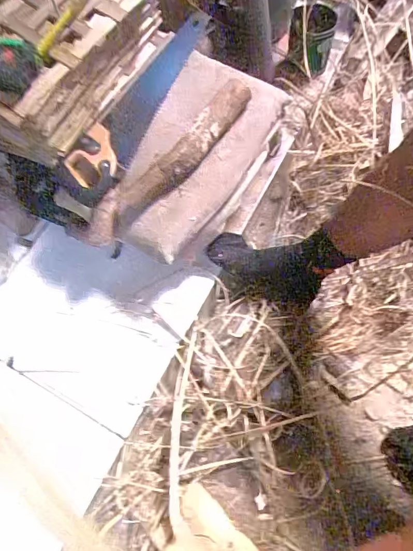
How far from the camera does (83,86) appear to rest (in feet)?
2.375

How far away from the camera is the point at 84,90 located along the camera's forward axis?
732 millimetres

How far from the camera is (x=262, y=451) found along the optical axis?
0.723 meters

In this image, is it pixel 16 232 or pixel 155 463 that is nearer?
pixel 155 463

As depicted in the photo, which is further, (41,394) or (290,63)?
(290,63)

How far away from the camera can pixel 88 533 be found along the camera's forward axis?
0.681 metres

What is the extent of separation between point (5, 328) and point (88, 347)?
175 millimetres

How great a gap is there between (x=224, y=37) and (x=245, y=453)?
3.061 ft

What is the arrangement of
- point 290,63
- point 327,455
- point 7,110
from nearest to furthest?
point 7,110
point 327,455
point 290,63

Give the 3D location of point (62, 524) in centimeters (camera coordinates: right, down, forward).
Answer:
(-24.0, 41.4, 68.3)

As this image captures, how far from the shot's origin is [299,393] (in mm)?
753

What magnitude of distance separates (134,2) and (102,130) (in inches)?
8.91

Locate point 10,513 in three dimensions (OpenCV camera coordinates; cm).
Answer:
(-33.1, 40.3, 69.4)

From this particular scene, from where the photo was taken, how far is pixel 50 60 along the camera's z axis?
2.152 feet

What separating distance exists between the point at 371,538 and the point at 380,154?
67.8cm

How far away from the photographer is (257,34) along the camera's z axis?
1.012m

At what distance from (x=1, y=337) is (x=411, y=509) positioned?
2.600ft

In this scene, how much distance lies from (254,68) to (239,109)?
0.431 metres

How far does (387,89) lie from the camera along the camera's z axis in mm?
925

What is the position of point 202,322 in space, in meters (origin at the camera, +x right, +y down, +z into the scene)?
(-0.009, 0.092, 0.796)

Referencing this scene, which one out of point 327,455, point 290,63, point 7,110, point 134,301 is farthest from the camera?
point 290,63

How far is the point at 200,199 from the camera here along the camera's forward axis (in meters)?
0.716

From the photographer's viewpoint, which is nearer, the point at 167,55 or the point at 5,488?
the point at 5,488
